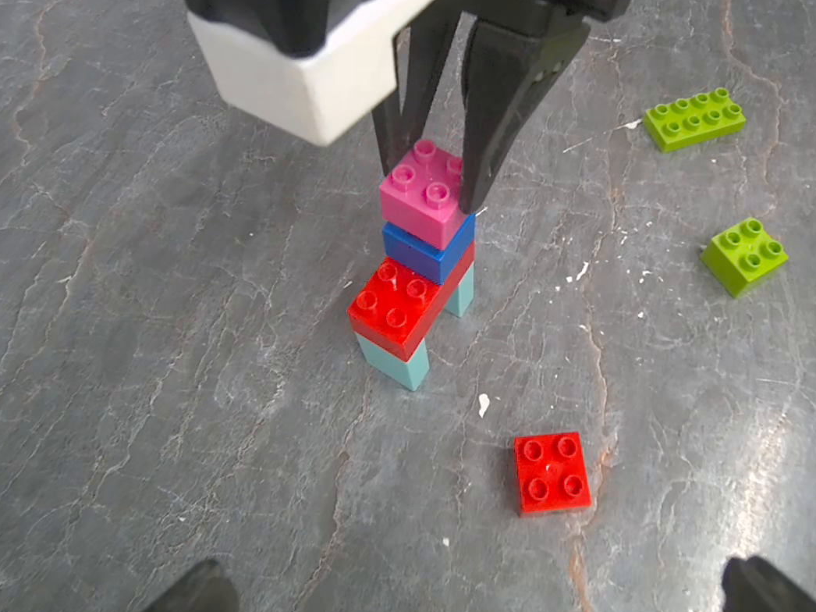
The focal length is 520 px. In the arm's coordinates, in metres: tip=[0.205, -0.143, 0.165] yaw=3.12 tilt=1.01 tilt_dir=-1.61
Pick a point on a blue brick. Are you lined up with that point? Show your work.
Blue brick: at (432, 261)
Where the gripper would land if lowered vertically: (472, 604)
Offset right in the picture ≈ -0.018 m
Offset up in the picture ≈ 0.120 m
Picture right, in the arm's axes = (cos(yaw), sin(yaw)) = (cos(3.12), sin(3.12)) = (-1.000, 0.022)
Picture up, in the arm's axes = (-sin(yaw), cos(yaw)) = (-0.022, -1.000)
Move = offset right · picture right + offset up · picture up = -0.018 · (-1.000, 0.022) + 0.120 · (-0.022, -1.000) = (0.015, -0.120) m
Goal = tip + move = (0.205, -0.143) + (0.015, -0.120) = (0.220, -0.263) m
Distance to move = √(0.015² + (-0.120)²) = 0.121 m
Lined up (within 0.02 m)? 0.121 ≥ 0.02, so no
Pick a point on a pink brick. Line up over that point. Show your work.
Pink brick: at (422, 186)
Where the gripper would land if lowered vertically: (472, 604)
Offset right in the picture ≈ -0.021 m
Offset up in the picture ≈ 0.137 m
Picture right, in the arm's axes = (cos(yaw), sin(yaw)) = (cos(3.12), sin(3.12)) = (-1.000, 0.022)
Picture up, in the arm's axes = (-sin(yaw), cos(yaw)) = (-0.022, -1.000)
Move = offset right · picture right + offset up · picture up = -0.021 · (-1.000, 0.022) + 0.137 · (-0.022, -1.000) = (0.018, -0.137) m
Goal = tip + move = (0.205, -0.143) + (0.018, -0.137) = (0.223, -0.280) m
Distance to move = √(0.018² + (-0.137)²) = 0.138 m
Already lined up (within 0.02 m)? 0.138 ≥ 0.02, so no
